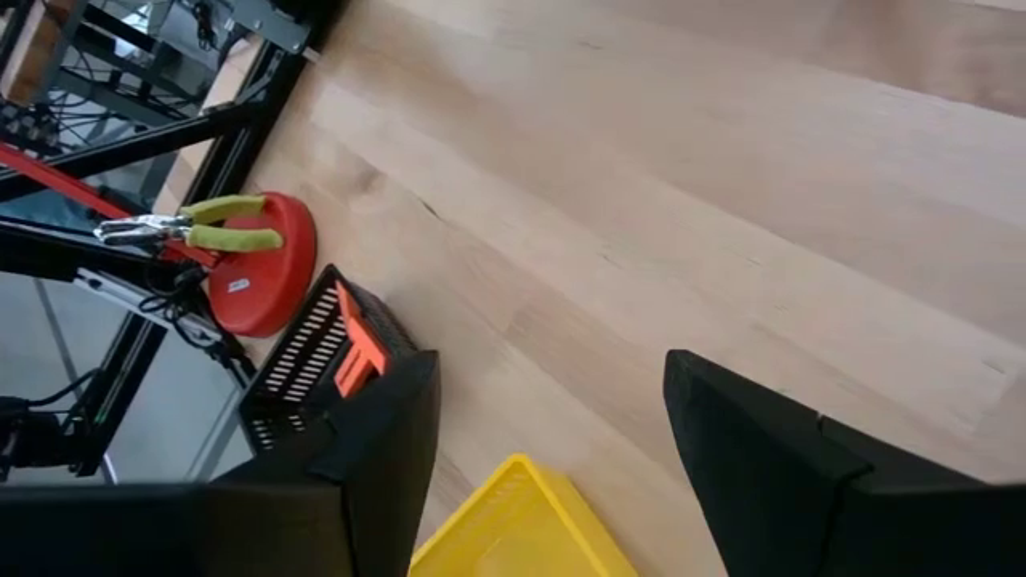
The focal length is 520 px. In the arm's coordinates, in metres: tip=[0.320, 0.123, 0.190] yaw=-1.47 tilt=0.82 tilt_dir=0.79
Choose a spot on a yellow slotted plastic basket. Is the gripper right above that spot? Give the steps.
Yellow slotted plastic basket: at (525, 529)
Spot straight below the gripper: (752, 398)
Offset right in the image ≈ -0.136 m
Offset up in the image ≈ -0.078 m
Image right, in the arm's axes = (cos(yaw), sin(yaw)) = (cos(-1.47), sin(-1.47)) = (0.101, -0.995)
Image up, in the arm's axes = (-sin(yaw), cos(yaw)) = (0.995, 0.101)
Move = offset right × image right + offset up × image up = -0.136 × (0.101, -0.995) + (-0.078) × (0.995, 0.101) = (-0.091, 0.127) m
New position = tip + move = (0.320, 0.123) + (-0.091, 0.127) = (0.229, 0.250) m
Distance to move = √((-0.091)² + 0.127²) = 0.156 m
Lined up (within 0.02 m)? 0.156 ≥ 0.02, so no
